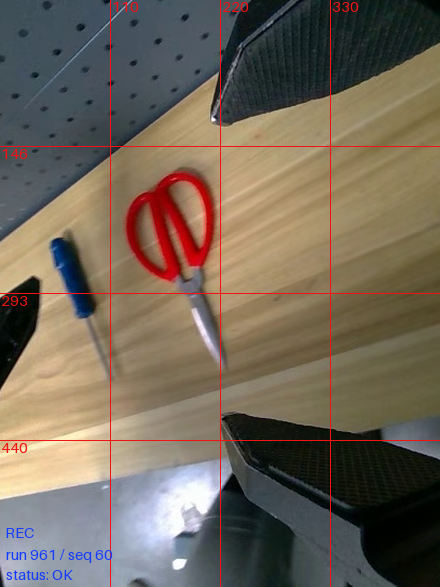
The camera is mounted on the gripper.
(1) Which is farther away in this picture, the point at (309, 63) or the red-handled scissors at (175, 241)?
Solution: the red-handled scissors at (175, 241)
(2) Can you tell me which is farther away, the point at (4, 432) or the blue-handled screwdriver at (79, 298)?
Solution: the point at (4, 432)
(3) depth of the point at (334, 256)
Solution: 293 mm
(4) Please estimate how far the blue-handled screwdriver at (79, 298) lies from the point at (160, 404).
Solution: 134 mm
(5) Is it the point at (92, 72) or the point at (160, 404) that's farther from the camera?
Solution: the point at (160, 404)
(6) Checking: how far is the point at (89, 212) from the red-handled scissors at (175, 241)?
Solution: 113 mm
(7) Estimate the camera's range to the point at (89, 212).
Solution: 421 mm
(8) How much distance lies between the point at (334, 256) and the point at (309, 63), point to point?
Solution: 221 mm
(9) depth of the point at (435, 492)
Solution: 65 mm
